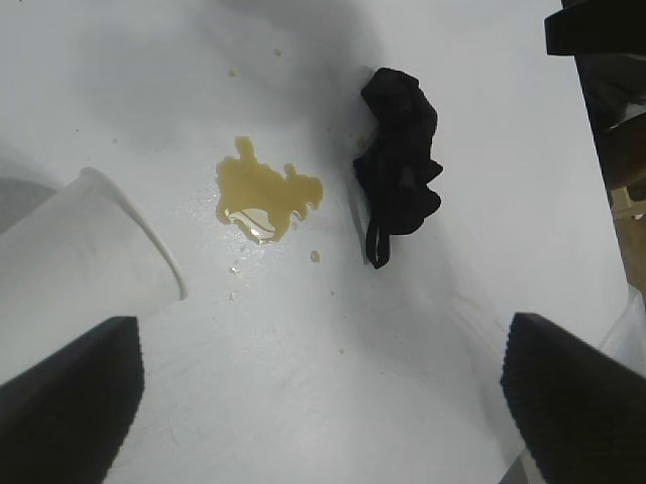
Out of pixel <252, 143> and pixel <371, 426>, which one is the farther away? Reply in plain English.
Pixel <371, 426> lies farther out.
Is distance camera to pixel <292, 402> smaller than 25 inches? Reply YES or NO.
YES
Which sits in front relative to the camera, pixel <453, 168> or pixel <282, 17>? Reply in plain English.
That would be pixel <282, 17>.
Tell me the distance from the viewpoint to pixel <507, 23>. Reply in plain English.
The depth is 21 inches.
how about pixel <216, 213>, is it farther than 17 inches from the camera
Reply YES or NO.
NO
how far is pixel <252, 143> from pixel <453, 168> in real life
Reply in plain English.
Straight line: 8 inches.
